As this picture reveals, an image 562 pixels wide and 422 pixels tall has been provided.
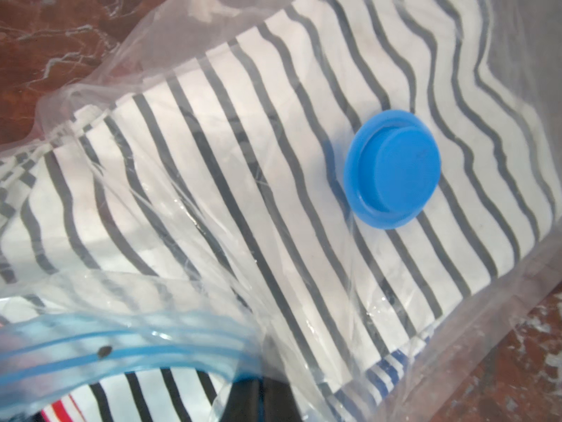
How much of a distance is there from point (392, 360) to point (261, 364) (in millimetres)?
130

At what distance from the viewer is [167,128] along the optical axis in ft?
0.47

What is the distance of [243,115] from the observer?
136 mm

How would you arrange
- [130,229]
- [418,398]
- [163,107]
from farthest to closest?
1. [418,398]
2. [163,107]
3. [130,229]

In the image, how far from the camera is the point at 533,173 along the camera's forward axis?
164 millimetres

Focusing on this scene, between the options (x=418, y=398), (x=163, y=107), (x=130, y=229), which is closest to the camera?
(x=130, y=229)

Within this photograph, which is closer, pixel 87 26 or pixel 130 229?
pixel 130 229

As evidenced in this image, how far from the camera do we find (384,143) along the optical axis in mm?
124

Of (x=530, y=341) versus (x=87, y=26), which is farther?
(x=530, y=341)

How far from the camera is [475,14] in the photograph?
0.15m

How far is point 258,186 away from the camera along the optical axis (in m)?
0.14

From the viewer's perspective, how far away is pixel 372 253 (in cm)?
15.3

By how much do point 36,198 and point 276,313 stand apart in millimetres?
170

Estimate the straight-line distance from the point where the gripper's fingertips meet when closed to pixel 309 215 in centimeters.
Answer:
7.3

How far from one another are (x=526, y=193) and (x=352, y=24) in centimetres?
14.8

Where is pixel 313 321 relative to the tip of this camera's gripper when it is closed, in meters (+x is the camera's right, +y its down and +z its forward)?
(0.029, 0.015, 0.060)

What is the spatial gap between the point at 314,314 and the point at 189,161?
11.8cm

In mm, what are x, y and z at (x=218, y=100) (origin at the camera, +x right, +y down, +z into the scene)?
(-38, -62, 139)

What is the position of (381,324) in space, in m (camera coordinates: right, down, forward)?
(0.064, 0.068, 0.160)

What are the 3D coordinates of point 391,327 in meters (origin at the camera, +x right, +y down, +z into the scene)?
(0.071, 0.071, 0.162)

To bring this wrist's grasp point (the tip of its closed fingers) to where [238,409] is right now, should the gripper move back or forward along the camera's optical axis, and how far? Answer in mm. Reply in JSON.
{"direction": "back", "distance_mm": 34}

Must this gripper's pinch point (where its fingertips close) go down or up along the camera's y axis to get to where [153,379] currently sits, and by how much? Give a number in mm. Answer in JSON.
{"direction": "down", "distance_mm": 40}

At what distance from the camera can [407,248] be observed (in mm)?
157

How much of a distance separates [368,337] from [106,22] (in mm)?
273

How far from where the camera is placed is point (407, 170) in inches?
5.21

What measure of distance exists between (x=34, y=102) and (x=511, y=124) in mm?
315
